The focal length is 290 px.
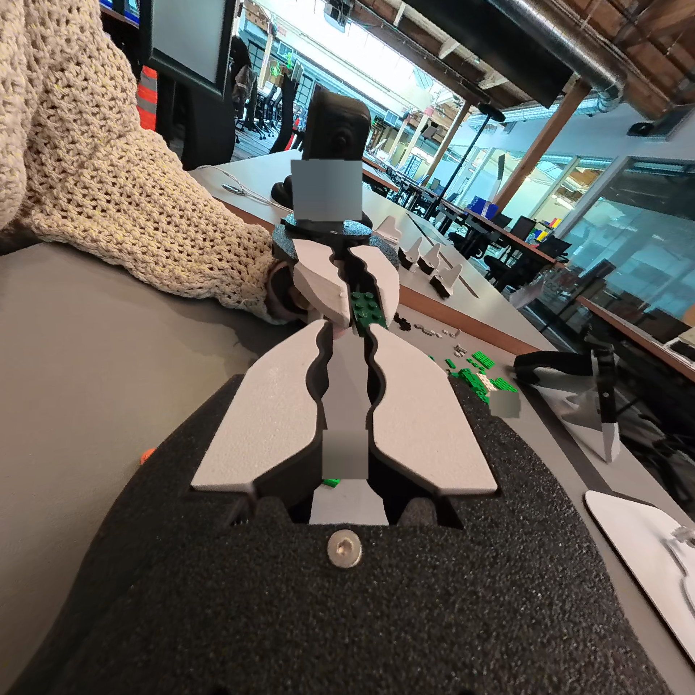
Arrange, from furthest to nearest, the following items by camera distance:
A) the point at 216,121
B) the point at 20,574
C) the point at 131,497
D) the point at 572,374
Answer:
1. the point at 216,121
2. the point at 572,374
3. the point at 20,574
4. the point at 131,497

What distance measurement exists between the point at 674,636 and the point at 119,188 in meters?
0.57

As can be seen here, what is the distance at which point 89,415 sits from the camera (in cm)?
15.7

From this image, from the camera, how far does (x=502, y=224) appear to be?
4091mm

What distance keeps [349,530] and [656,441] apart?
9.182 feet

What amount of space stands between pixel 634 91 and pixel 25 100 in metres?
6.20

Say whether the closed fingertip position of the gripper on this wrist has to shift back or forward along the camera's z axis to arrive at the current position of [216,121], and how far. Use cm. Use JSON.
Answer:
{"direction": "forward", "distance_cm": 80.9}

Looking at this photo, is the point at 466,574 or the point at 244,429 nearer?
the point at 466,574

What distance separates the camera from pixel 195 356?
0.22m

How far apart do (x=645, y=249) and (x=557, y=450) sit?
5047 millimetres

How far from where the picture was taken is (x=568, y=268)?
15.078ft

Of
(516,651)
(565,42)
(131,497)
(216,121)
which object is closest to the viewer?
(516,651)

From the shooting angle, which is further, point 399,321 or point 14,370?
point 399,321

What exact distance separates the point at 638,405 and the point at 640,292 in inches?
82.02

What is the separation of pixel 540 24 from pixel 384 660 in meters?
5.24

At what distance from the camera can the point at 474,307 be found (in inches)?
23.01

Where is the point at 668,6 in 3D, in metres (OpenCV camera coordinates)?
(3.283, -3.486, 2.980)

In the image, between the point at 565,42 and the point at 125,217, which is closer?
the point at 125,217

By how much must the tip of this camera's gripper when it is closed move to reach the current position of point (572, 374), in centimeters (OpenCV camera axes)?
(32.9, 5.0, 28.4)

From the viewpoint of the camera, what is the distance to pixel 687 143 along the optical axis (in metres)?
3.59

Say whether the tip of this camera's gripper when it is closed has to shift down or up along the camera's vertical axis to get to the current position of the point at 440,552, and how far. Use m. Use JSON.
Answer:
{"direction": "down", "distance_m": 0.044}

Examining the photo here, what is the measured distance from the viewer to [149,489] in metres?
0.06

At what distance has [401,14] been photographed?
15.944 ft

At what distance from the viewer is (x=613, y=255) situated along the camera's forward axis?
13.281 ft

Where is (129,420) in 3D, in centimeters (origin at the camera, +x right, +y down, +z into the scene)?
(-12.3, 4.1, 16.4)

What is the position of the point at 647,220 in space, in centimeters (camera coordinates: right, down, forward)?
(389.5, -164.3, 378.7)

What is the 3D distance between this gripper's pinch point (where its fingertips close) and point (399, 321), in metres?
0.30
